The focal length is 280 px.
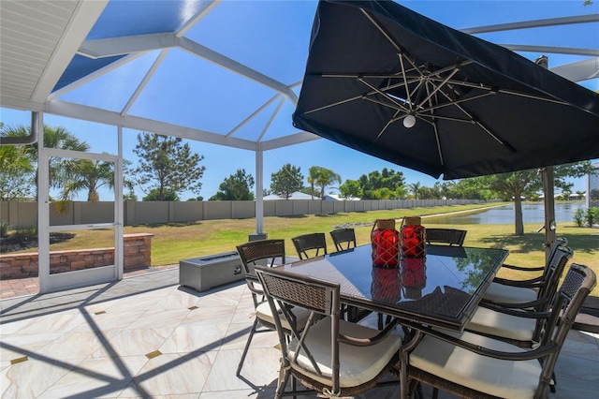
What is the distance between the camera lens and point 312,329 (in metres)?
1.71

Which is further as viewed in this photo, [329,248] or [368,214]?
[368,214]

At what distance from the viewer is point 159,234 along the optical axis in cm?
1138

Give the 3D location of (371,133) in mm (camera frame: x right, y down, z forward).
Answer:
(675, -622, 2643)

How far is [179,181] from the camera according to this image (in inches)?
786

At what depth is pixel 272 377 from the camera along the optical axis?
6.73 feet

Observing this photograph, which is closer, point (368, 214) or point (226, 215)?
point (368, 214)

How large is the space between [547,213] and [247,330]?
3536mm

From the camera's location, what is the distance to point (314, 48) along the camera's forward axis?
1.68m

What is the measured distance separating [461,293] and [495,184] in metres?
5.28

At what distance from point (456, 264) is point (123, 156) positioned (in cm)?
494

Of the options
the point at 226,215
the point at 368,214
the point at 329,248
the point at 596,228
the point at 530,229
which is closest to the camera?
the point at 596,228

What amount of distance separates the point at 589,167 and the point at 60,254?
24.0 feet

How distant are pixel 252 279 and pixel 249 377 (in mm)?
753

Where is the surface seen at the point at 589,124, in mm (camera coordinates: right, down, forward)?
(1945, -506, 1881)

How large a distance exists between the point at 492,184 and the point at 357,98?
197 inches

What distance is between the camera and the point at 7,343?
2.55 meters

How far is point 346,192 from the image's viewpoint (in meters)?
23.0

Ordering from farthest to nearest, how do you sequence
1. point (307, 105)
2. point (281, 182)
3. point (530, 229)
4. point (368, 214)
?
point (281, 182) > point (368, 214) > point (530, 229) > point (307, 105)

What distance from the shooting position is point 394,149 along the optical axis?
9.38 ft

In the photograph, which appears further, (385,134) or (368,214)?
(368,214)

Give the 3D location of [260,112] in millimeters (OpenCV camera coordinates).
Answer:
(-694, -1546, 5004)

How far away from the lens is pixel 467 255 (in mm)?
2609
